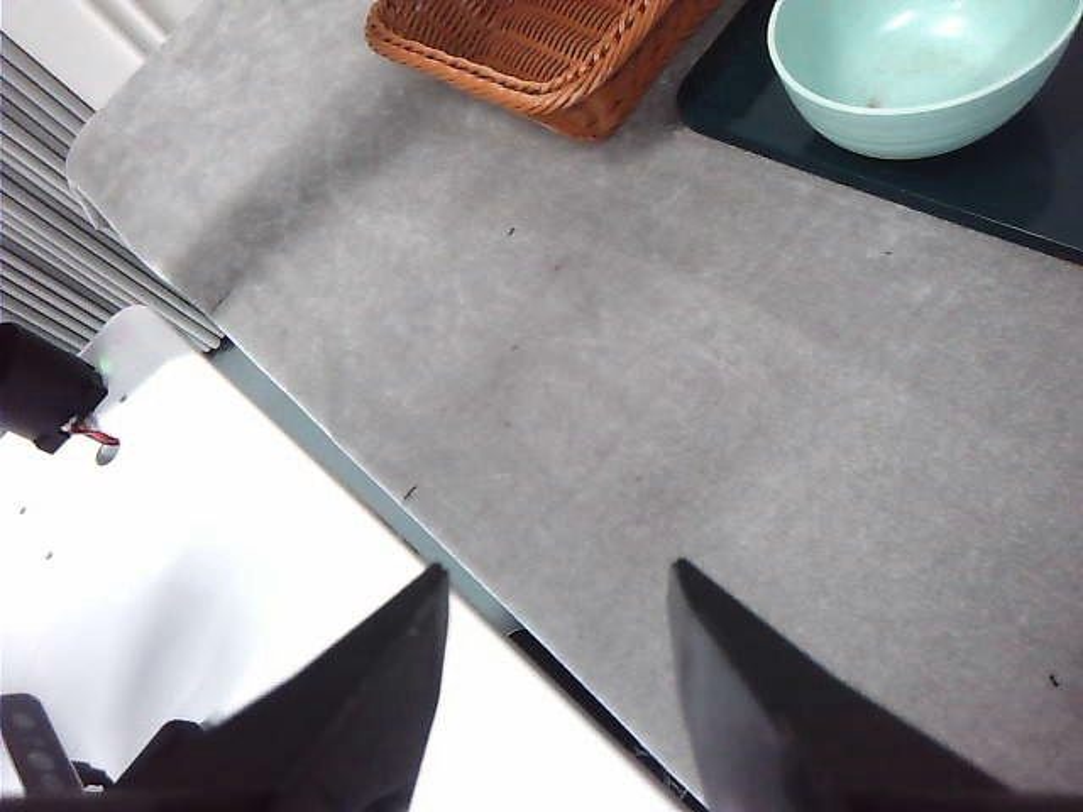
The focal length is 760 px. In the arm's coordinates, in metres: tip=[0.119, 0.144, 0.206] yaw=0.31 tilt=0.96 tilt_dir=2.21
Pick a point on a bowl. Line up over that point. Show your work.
Bowl: pixel (914, 70)
Spot straight below the gripper: (777, 729)
Error right in the image ≈ 0.106 m
Error up in the image ≈ 0.285 m
Image right, in the arm's axes = (cos(yaw), sin(yaw)) = (cos(0.31), sin(0.31)) = (0.952, 0.305)
Image up, in the arm's axes = (-sin(yaw), cos(yaw)) = (-0.305, 0.952)
Move = error right * image right + error up * image up = 0.106 * (0.952, 0.305) + 0.285 * (-0.305, 0.952) = (0.014, 0.304) m
Target = tip + move = (0.119, 0.144) + (0.014, 0.304) = (0.133, 0.448) m
Length of the move = sqrt(0.014^2 + 0.304^2) = 0.304 m
Lined up to begin with (within 0.02 m)? 0.304 >= 0.02, so no
